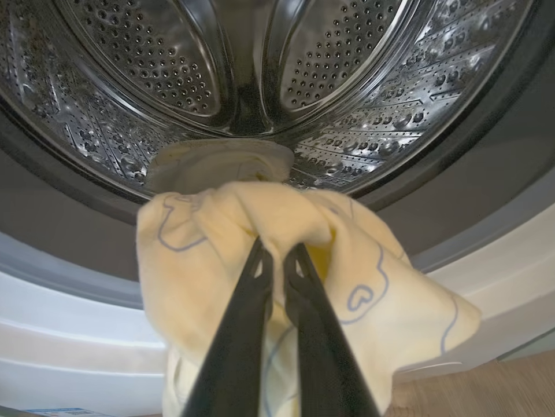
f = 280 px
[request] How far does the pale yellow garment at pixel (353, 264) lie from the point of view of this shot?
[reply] 9.4 centimeters
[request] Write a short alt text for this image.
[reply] A gripper holds patterned pale cloth in front of an open washing machine drum.
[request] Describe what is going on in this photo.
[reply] A dark two-fingered gripper is holding a piece of pale yellow fabric with blue line patterns at the opening of a front-loading washing machine. Behind the fabric is a shiny metal drum full of small holes. A bit of wood-look floor shows at the lower right.
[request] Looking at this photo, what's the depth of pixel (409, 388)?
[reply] 44.4 centimeters
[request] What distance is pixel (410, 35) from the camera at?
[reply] 33.8 centimeters
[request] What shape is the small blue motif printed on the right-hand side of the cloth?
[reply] It is shaped like a heart.
